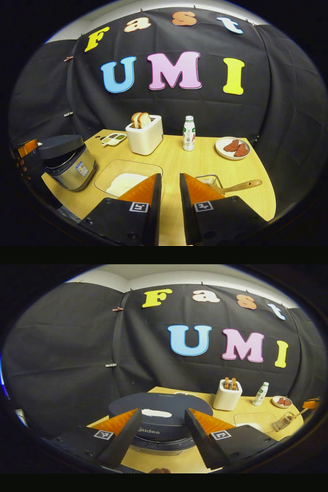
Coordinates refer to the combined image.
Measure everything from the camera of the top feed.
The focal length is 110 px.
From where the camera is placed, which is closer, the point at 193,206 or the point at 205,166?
the point at 193,206

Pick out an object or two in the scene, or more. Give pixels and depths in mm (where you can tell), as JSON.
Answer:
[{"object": "small divided dish", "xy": [114, 138], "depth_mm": 675}, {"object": "small bottle", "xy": [188, 133], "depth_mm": 517}, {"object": "clear glass tray", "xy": [121, 170]}, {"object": "wooden worktop", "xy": [189, 160], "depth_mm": 477}, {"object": "wire chopstick holder", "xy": [207, 180]}, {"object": "white toaster", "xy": [145, 138], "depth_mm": 500}]

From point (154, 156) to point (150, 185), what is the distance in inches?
17.32

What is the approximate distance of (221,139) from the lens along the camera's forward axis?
0.57 meters

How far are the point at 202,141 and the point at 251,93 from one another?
0.57 m

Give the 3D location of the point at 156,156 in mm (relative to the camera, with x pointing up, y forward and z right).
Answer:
(-194, 530, -39)

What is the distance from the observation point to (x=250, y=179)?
0.28 meters

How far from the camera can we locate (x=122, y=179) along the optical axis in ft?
1.11

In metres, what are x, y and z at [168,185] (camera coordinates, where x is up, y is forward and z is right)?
(-0.264, 0.344, 0.015)

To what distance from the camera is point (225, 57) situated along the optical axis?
548 millimetres

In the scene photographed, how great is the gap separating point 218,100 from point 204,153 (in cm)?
42.5

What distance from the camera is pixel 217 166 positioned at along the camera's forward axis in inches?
15.97

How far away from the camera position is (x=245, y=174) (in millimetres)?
313

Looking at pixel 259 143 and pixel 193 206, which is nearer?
pixel 193 206

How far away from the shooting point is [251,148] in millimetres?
464

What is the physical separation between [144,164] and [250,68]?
3.193 feet

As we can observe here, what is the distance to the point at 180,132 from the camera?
820 mm

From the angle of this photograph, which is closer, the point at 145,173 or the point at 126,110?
the point at 145,173
